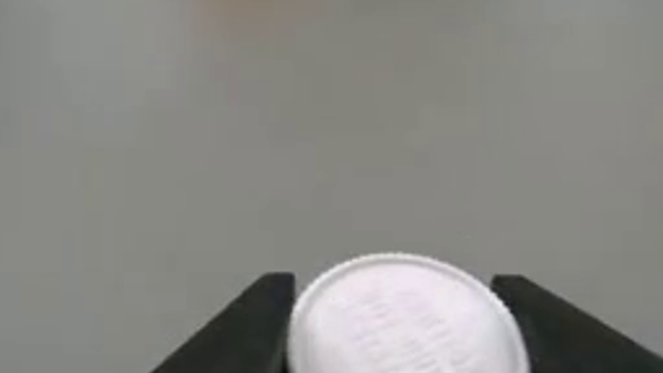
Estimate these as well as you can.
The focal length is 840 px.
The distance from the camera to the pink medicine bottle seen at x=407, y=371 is 8.6 cm.
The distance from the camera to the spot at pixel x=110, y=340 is 19.1 cm.
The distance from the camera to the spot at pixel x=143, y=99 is 27.3 cm.
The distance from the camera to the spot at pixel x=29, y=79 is 27.8 cm.
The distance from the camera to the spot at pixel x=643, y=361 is 8.0 cm.
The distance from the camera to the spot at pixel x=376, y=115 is 27.5 cm.
